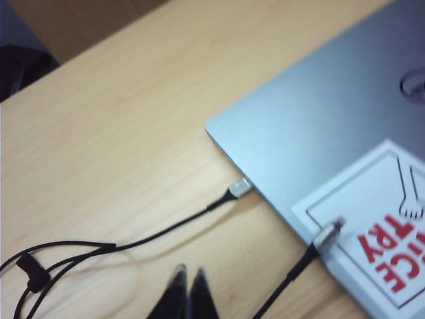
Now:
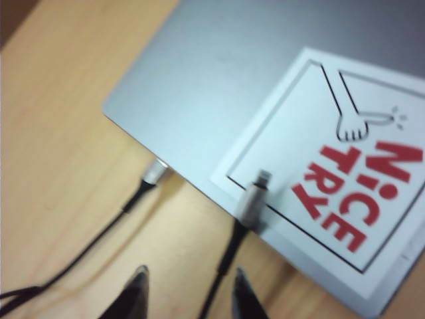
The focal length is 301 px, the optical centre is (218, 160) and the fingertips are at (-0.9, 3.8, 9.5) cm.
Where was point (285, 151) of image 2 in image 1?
[357, 208]
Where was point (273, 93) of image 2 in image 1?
[355, 164]
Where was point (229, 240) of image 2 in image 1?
[300, 259]
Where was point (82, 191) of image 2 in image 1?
[166, 181]
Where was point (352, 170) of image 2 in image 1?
[405, 238]
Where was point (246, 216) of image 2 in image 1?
[321, 246]
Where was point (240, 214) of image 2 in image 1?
[318, 243]
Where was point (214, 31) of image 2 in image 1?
[312, 100]
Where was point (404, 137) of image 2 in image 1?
out of view
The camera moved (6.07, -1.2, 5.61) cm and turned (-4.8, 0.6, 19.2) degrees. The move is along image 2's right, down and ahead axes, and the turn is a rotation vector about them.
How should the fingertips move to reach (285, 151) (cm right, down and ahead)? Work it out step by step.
In image 1: (357, 208)
Lens distortion: small
Without the rotation = (357, 208) rotated by (4.8, -0.6, -19.2) degrees = (357, 135)
Disparity in x = 357 - 285 = 72 px
Pixels from centre = 357 - 218 = 139 px
Depth = (focal length * move right - pixels from centre * move ahead) / disparity = (301 * 6.07 - 139 * 5.61) / 72 = (1827.07 - 779.79) / 72 = 1047.28 / 72 = 14.5 cm
Right of the camera = (x - centre x) * depth / focal length = (285 - 218) * 14.5 / 301 = 3.2 cm
Down from the camera = (y - centre y) * depth / focal length = (151 - 160) * 14.5 / 301 = -0.4 cm
Offset = (right, down, depth) - fingertips = (3.2, -0.4, 14.5) - (-0.9, 3.8, 9.5) = (4.1, -4.2, 5.0) cm
Between the fingers? no
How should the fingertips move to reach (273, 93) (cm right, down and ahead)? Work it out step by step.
In image 1: (355, 164)
Lens distortion: small
Without the rotation = (355, 164) rotated by (4.8, -0.6, -19.2) degrees = (342, 94)
Disparity in x = 342 - 273 = 69 px
Pixels from centre = 342 - 218 = 124 px
Depth = (focal length * move right - pixels from centre * move ahead) / disparity = (301 * 6.07 - 124 * 5.61) / 69 = (1827.07 - 695.64) / 69 = 1131.43 / 69 = 16.4 cm
Right of the camera = (x - centre x) * depth / focal length = (273 - 218) * 16.4 / 301 = 3.0 cm
Down from the camera = (y - centre y) * depth / focal length = (93 - 160) * 16.4 / 301 = -3.7 cm
Offset = (right, down, depth) - fingertips = (3.0, -3.7, 16.4) - (-0.9, 3.8, 9.5) = (3.9, -7.5, 6.9) cm
Between the fingers? no
